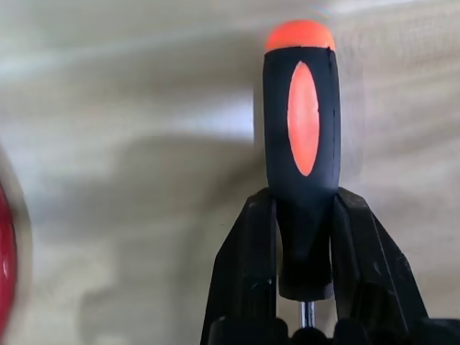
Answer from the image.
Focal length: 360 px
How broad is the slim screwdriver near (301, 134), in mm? ~22 mm
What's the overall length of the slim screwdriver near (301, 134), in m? ~0.085 m
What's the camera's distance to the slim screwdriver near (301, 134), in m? ~0.104 m
